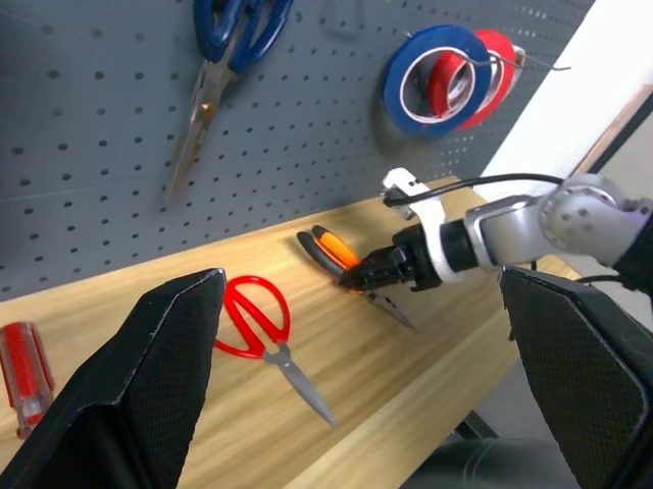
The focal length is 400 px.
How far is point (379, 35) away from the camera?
37.9cm

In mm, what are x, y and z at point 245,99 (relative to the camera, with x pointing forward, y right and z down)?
(332, -66, -123)

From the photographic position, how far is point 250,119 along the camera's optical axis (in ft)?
1.150

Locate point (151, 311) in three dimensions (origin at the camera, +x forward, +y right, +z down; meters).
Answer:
(0.073, -0.032, 0.012)

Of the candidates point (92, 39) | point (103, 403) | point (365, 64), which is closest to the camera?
point (103, 403)

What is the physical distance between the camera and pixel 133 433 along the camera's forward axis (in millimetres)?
60

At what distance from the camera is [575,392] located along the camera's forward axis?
72 mm

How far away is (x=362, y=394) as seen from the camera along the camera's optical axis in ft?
1.195

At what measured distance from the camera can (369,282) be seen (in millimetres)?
420

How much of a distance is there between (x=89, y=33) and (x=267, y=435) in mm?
299

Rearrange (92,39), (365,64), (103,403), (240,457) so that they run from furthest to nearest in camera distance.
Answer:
(365,64)
(240,457)
(92,39)
(103,403)

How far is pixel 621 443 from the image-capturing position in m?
0.061

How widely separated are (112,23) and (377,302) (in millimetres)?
338

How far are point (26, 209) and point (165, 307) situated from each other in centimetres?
28.2

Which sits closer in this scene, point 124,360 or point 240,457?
point 124,360

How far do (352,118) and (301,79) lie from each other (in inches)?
3.82

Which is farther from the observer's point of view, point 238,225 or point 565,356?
point 238,225

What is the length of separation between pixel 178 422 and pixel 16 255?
1.014 feet

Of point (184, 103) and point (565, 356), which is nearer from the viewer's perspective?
point (565, 356)

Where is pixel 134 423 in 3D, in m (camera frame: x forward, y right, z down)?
(0.060, -0.029, 0.027)

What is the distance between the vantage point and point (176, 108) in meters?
0.297

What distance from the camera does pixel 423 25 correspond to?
40.3 centimetres

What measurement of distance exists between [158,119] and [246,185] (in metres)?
0.127
